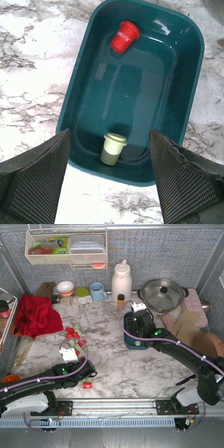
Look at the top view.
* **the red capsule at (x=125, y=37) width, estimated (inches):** 1.1
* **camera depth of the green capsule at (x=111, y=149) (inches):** 10.5
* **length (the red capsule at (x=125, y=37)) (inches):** 1.9
